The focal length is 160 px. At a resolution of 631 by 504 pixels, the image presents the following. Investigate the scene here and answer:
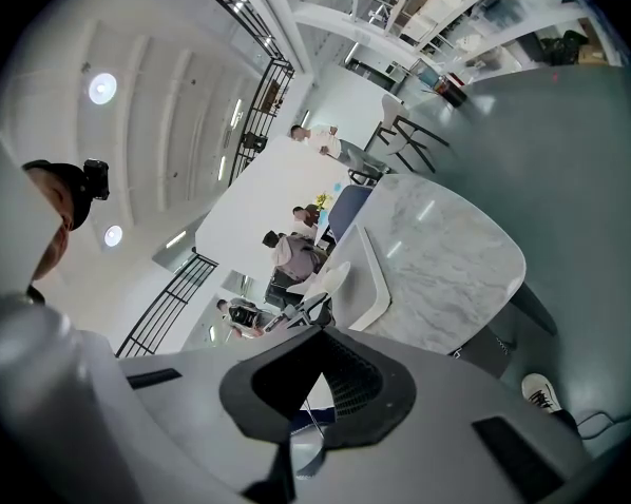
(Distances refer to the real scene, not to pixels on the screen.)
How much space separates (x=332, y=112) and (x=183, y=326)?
6783 mm

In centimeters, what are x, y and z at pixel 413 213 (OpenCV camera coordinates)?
(22.0, -8.7, 32.1)

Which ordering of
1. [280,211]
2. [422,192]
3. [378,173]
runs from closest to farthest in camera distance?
[422,192] < [378,173] < [280,211]

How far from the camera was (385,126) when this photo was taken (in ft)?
4.49

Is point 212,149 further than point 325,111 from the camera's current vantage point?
Yes

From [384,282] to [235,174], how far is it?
5.73 metres

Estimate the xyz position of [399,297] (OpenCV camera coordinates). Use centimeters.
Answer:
(15.5, 8.6, 26.9)

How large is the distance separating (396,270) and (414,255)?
52 millimetres

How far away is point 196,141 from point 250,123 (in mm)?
2383

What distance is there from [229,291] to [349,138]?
5.46m

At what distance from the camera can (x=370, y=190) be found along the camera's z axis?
0.75 meters

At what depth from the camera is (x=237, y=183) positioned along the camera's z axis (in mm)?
3109

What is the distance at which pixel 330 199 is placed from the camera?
1.73m

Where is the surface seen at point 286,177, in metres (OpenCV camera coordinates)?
(-0.569, -1.437, 2.907)

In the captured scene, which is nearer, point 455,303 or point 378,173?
point 455,303

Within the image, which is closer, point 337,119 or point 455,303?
point 455,303

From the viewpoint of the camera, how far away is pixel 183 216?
464.6 centimetres

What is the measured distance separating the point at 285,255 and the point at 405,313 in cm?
164.1

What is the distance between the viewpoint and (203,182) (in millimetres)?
5488

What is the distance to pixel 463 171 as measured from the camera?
900 mm

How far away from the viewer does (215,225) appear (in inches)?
143.56

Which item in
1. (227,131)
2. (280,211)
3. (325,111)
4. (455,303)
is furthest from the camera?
(227,131)

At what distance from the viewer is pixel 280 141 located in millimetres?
2641
